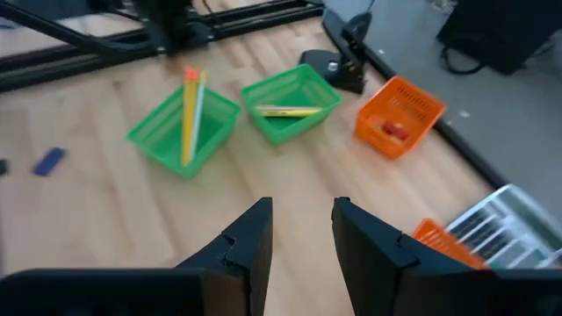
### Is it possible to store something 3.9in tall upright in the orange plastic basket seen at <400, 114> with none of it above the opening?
No

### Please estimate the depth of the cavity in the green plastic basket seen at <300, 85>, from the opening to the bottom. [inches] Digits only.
1.9

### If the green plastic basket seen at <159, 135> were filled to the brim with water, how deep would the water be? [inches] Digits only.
1.9

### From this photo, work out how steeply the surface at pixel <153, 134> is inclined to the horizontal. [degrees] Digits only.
73

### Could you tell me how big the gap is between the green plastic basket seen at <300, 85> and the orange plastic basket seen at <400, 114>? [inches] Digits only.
1.5

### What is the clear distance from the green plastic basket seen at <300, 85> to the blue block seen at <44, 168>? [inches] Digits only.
11.7

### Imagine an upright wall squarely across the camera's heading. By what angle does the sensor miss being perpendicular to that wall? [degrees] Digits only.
33

